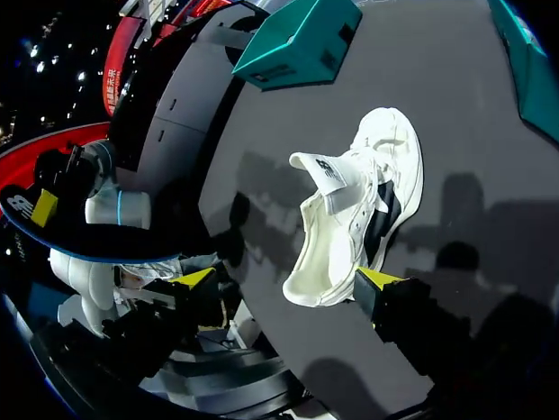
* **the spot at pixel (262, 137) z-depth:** 0.551 m
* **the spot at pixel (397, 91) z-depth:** 0.234 m
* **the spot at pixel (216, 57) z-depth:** 1.831 m
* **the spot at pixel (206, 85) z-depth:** 1.981 m
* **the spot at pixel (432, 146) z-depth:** 0.193 m
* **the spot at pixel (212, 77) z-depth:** 1.970 m
